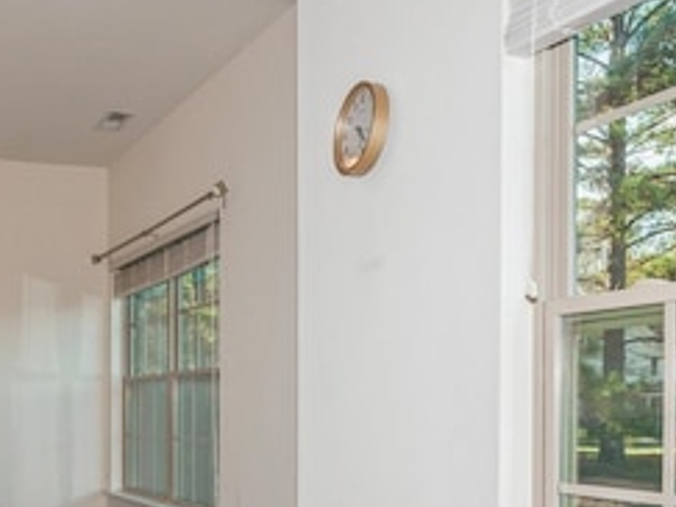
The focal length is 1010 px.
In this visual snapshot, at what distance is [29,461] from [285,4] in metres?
3.41

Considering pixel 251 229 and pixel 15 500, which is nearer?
pixel 251 229

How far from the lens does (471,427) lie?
2124 mm

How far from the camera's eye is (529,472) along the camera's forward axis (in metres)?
2.03

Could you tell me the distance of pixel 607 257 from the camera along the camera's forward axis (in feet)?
6.62

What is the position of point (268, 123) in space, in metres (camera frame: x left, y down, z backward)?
(0.30, -0.53, -4.31)

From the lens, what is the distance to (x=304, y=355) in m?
2.83

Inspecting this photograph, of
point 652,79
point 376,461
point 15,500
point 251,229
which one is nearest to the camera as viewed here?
point 652,79

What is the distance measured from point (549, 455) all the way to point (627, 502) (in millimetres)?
193

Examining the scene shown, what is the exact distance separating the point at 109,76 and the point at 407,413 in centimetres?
299

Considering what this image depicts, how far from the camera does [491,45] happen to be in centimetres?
218

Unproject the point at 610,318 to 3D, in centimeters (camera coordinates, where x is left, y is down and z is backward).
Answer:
(-51, 13, -199)

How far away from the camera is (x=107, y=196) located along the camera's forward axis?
6.50 m

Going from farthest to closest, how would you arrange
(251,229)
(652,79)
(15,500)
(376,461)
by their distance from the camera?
(15,500), (251,229), (376,461), (652,79)

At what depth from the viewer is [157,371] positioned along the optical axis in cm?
568

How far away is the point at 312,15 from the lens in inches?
115

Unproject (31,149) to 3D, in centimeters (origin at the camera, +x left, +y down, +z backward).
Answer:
(183, -62, -596)

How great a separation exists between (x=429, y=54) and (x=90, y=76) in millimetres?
2793

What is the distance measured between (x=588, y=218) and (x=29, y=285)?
479 cm

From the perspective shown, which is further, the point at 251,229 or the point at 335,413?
the point at 251,229

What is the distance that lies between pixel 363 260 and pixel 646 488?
95 centimetres

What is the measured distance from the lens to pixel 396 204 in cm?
246

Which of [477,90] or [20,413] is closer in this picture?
[477,90]
